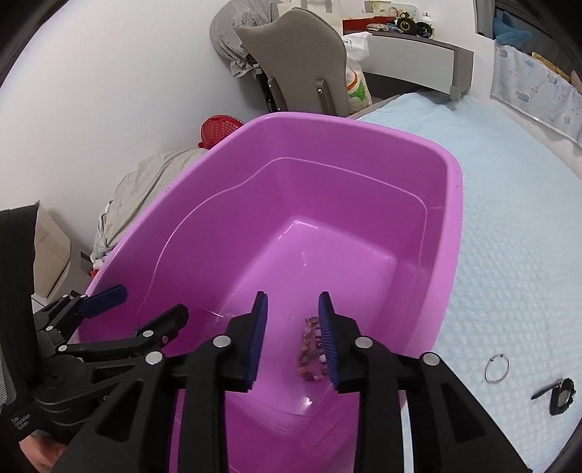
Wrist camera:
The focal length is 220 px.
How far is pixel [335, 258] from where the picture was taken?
Roughly 330 millimeters
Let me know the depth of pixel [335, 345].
Roughly 81 millimeters
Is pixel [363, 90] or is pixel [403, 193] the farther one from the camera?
Pixel [363, 90]
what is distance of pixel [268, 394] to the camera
Roughly 241 millimeters
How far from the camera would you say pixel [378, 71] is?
Roughly 636 millimeters
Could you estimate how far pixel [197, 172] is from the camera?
Roughly 218 millimeters
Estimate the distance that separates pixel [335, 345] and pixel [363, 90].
Roughly 851 millimeters
